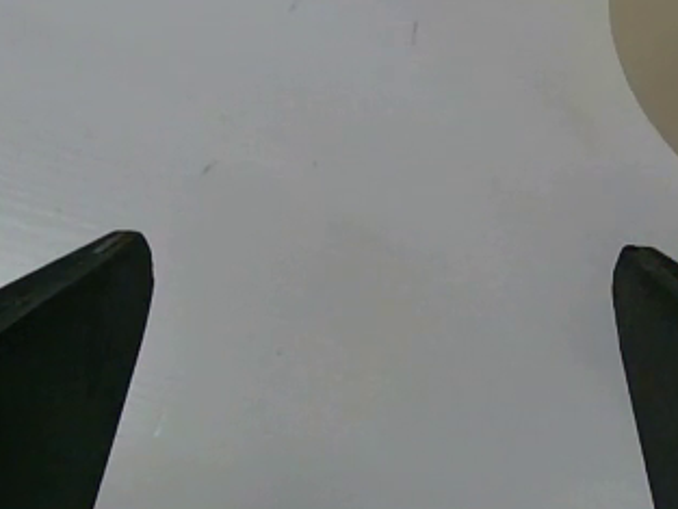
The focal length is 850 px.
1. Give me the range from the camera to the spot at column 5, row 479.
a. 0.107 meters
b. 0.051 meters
a
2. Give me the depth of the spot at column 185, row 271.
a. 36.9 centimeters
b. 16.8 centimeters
a
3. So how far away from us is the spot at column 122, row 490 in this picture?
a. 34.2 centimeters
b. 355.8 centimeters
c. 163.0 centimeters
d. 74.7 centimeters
a
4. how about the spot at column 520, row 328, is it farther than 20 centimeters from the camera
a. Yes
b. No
a
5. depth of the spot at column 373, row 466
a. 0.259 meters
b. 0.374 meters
b
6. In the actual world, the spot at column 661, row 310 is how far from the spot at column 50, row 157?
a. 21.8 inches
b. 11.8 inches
b
